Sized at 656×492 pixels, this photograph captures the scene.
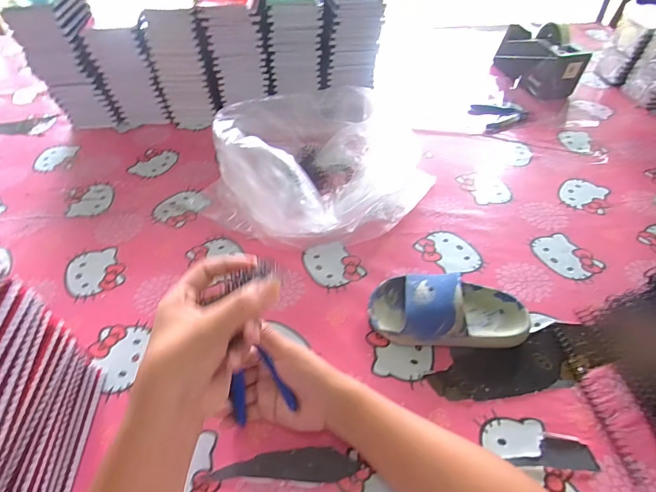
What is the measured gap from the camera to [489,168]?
25.70 inches

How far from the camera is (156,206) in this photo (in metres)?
0.57

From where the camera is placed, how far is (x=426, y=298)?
411 mm

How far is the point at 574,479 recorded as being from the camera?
13.33 inches

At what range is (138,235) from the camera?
0.53m

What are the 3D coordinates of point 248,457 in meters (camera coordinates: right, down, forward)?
(-0.076, 0.201, 0.343)

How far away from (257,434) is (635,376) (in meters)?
0.40

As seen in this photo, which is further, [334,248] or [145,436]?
[334,248]

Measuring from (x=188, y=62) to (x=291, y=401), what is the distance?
1.950 feet

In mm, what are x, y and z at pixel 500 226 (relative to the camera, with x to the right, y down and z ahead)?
(255, -28, 559)

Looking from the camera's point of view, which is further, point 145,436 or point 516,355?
point 516,355

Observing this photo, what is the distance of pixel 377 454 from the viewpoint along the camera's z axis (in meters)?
0.33

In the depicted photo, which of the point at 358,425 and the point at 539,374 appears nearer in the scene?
the point at 358,425

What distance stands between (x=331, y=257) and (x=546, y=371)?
27.9 cm

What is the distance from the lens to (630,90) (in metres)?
0.84

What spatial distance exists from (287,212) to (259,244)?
2.54 inches

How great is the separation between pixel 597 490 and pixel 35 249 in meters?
0.71

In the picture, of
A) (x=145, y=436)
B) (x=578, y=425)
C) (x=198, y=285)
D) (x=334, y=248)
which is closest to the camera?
(x=145, y=436)

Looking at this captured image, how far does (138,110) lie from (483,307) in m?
0.70

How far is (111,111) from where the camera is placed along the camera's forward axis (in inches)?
27.74

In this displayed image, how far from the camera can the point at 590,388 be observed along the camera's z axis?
391 millimetres

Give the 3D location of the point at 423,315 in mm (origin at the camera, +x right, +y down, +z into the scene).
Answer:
(103, 75, 403)

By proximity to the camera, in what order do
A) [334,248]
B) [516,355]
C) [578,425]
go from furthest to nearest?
[334,248]
[516,355]
[578,425]
